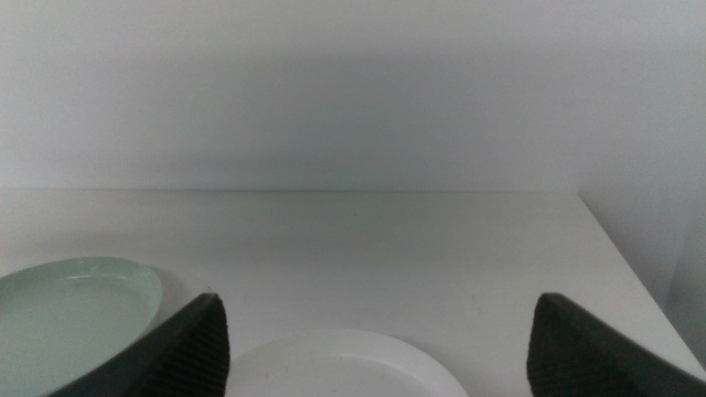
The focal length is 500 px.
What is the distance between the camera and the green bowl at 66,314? Approx. 43.2 centimetres
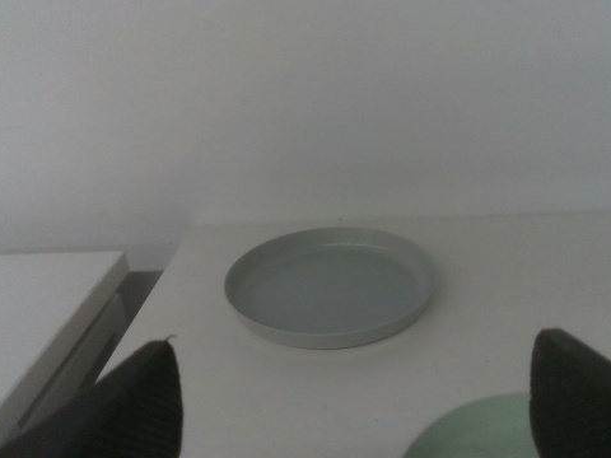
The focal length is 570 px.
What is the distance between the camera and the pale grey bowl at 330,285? Approx. 52.6 centimetres
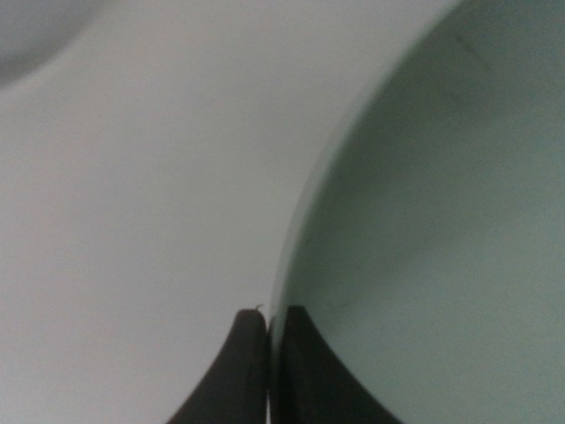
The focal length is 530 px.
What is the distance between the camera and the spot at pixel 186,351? Approx. 27.4 centimetres
